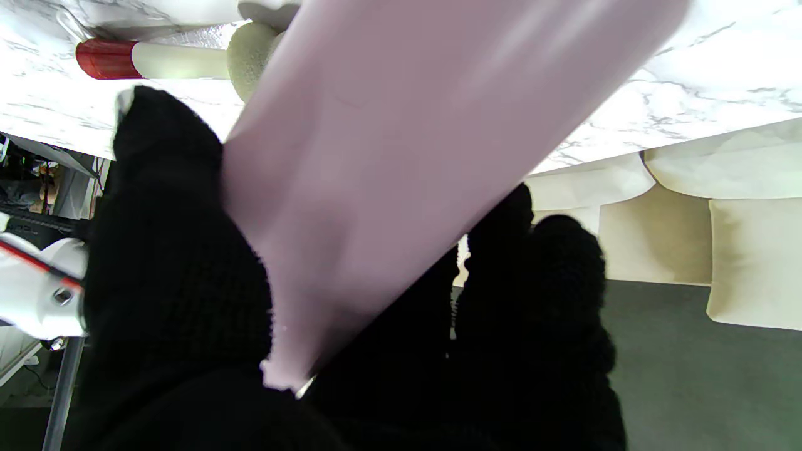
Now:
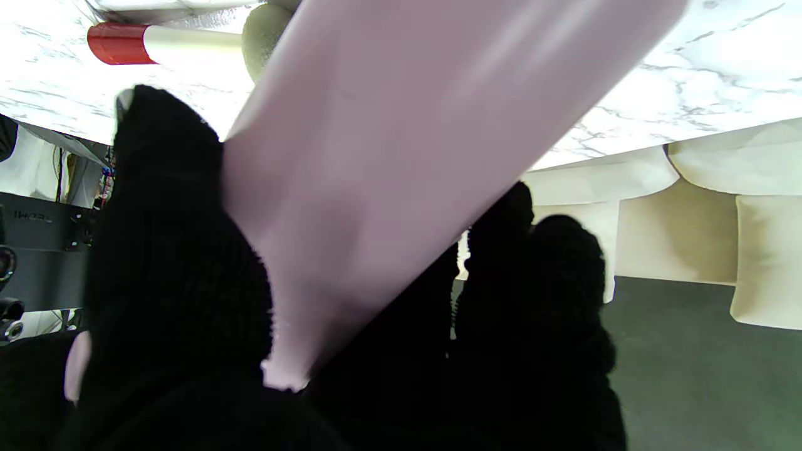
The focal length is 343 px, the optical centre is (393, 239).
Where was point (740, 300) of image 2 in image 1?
[716, 300]
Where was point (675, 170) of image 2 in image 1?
[651, 175]
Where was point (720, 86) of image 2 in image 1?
[684, 97]
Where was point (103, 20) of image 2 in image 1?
[91, 36]
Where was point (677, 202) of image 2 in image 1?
[654, 206]
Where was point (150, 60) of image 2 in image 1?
[138, 75]
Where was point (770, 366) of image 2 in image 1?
[746, 363]
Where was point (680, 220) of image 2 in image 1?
[658, 223]
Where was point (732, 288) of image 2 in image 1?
[707, 288]
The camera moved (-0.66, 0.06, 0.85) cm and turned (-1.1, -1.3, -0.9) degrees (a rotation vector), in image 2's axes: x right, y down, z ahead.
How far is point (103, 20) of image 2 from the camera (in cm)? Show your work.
Match in image 1: (91, 36)
Lens distortion: small
With the camera's turn undone = (91, 36) rotated by (1.1, 1.3, 0.9) degrees = (104, 26)
Disparity in y = 26 - 20 = 6 px, too small to triangulate
Estimated depth ≈ 29.5 cm
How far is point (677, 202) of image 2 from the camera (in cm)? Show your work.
Match in image 1: (654, 206)
Lens distortion: small
With the camera's turn undone = (654, 206) rotated by (1.1, 1.3, 0.9) degrees = (668, 203)
Disparity in x = 668 - 677 = -9 px, too small to triangulate
Estimated depth ≈ 44.5 cm
